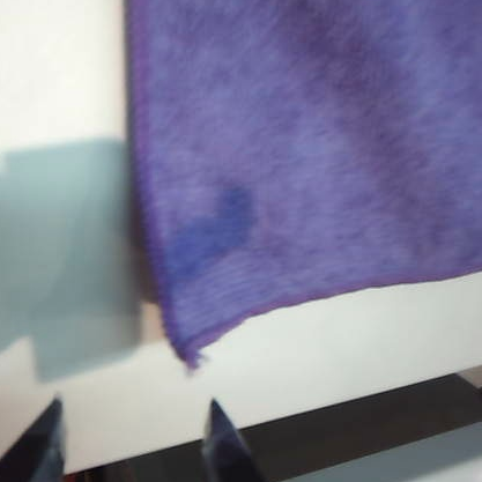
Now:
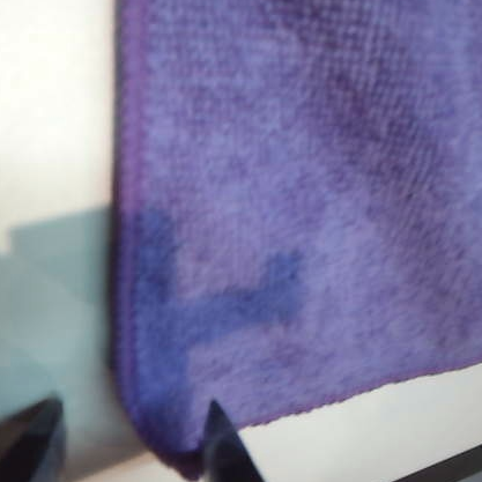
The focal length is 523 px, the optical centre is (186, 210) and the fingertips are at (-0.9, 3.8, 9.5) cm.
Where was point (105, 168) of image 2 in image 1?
[118, 74]
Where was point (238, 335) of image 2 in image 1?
[231, 224]
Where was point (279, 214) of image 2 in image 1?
[260, 116]
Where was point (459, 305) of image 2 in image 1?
[428, 213]
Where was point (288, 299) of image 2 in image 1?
[272, 193]
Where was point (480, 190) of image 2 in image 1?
[433, 105]
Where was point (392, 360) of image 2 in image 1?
[372, 264]
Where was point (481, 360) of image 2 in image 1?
[457, 274]
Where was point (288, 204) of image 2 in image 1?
[268, 108]
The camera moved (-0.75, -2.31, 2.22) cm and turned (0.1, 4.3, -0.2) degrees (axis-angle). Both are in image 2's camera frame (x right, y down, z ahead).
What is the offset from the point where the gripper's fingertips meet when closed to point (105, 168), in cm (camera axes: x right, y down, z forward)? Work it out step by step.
In image 1: (118, 74)
Lens distortion: small
Without the rotation = (118, 74) rotated by (-0.1, -4.3, 0.2) degrees = (78, 73)
Shift in y = 73 - 168 = -95 px
Pixels from centre = 73 - 210 = -137 px
Depth = (focal length * move down - pixels from centre * move ahead) / shift = (523 * (-2.31) - (-137) * 2.22) / (-95) = (-1208.13 - (-304.14)) / (-95) = -903.99 / (-95) = 9.5 cm
Right of the camera = (x - centre x) * depth / focal length = (105 - 186) * 9.5 / 523 = -1.5 cm
Down from the camera = (y - centre y) * depth / focal length = (168 - 210) * 9.5 / 523 = -0.8 cm
Offset = (right, down, depth) - fingertips = (-1.5, -0.8, 9.5) - (-0.9, 3.8, 9.5) = (-0.6, -4.6, 0.0) cm
Is that point where the fingertips would close? no
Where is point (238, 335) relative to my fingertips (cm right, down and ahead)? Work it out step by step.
In image 1: (231, 224)
Lens distortion: small
Without the rotation = (231, 224) rotated by (-0.1, -4.3, 0.2) degrees = (192, 225)
Shift in y = 225 - 335 = -110 px
Pixels from centre = 225 - 210 = 15 px
Depth = (focal length * move down - pixels from centre * move ahead) / shift = (523 * (-2.31) - 15 * 2.22) / (-110) = (-1208.13 - 33.3) / (-110) = -1241.43 / (-110) = 11.3 cm
Right of the camera = (x - centre x) * depth / focal length = (238 - 186) * 11.3 / 523 = 1.1 cm
Down from the camera = (y - centre y) * depth / focal length = (335 - 210) * 11.3 / 523 = 2.7 cm
Offset = (right, down, depth) - fingertips = (1.1, 2.7, 11.3) - (-0.9, 3.8, 9.5) = (2.0, -1.1, 1.8) cm
Is that point where the fingertips would close? no
